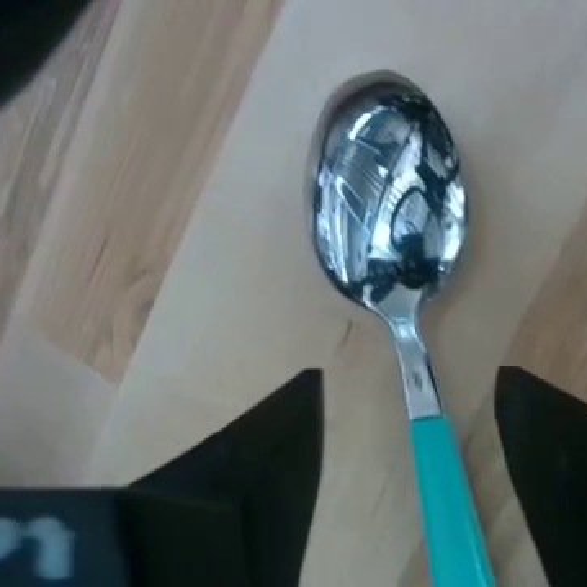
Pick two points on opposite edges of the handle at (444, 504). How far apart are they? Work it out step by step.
Actual size ~ 1.1 cm
Edge pixels: (421, 509), (470, 500)
Size in the image = sqrt((470 - 421)**2 + (509 - 500)**2) = 50 px
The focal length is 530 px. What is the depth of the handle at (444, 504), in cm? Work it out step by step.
Distance from the camera = focal length * actual size / size in the image = 530 * 1.1 / 50 = 11.7 cm
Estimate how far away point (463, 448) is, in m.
0.139
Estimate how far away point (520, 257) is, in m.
0.128
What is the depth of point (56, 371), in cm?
16.6
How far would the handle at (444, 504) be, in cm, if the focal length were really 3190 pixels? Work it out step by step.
Distance from the camera = focal length * actual size / size in the image = 3190 * 1.1 / 50 = 70.2 cm
